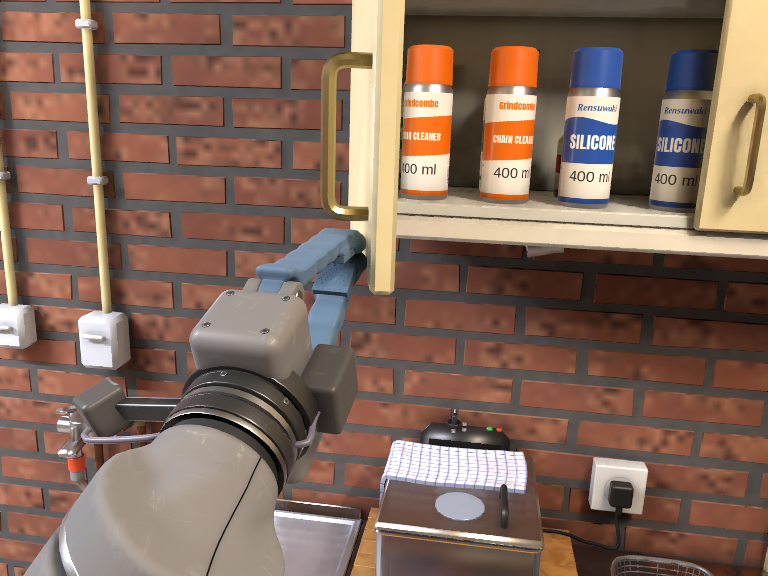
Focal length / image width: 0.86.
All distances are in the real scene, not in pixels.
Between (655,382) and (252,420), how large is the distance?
942 millimetres

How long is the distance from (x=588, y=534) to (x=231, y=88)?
97.5 centimetres

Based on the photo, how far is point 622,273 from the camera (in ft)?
3.440

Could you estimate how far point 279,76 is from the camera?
41.53 inches

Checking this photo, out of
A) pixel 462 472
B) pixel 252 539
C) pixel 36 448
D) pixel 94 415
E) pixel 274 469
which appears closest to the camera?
pixel 252 539

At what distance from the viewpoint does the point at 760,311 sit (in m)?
1.028

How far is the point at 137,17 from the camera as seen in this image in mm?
1067

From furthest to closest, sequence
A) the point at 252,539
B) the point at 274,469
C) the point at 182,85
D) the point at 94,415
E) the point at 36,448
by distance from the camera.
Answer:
the point at 36,448, the point at 182,85, the point at 94,415, the point at 274,469, the point at 252,539

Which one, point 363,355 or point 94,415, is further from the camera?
point 363,355

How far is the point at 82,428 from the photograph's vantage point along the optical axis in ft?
3.604

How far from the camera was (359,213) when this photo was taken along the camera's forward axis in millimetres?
449

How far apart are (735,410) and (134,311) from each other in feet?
3.416

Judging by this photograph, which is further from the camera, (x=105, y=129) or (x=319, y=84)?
(x=105, y=129)

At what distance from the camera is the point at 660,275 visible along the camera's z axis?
3.414ft

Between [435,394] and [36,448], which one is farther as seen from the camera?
[36,448]

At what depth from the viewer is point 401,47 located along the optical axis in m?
0.395

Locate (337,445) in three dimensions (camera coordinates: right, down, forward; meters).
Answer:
(-0.084, 0.285, 1.195)

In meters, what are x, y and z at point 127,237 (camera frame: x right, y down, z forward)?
(-0.452, -0.089, 1.164)

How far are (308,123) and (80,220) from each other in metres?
0.451

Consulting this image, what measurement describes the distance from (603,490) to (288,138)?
0.784m

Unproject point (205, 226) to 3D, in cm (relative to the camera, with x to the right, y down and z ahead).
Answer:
(-30.7, -10.6, 113.4)

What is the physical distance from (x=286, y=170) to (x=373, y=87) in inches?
27.41

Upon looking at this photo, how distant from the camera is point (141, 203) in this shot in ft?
3.755
